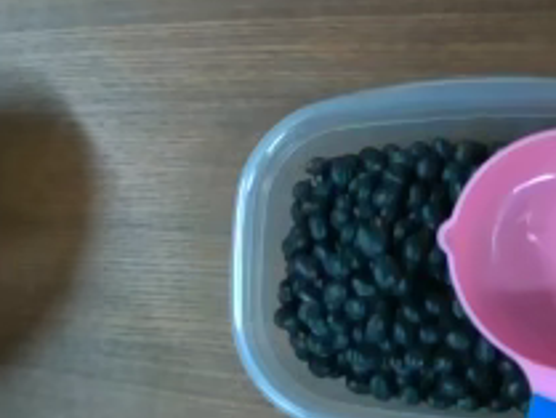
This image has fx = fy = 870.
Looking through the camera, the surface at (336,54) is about 38.5 centimetres away.
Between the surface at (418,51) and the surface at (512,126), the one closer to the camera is the surface at (512,126).
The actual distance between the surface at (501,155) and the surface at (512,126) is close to 3.0 centimetres.
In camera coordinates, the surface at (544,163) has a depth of 27.9 centimetres.
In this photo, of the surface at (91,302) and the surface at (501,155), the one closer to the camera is the surface at (501,155).
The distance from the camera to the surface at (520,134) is 30.3 centimetres.
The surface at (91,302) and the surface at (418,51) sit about 18.8 centimetres from each other.
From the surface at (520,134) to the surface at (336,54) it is 10.8 centimetres.
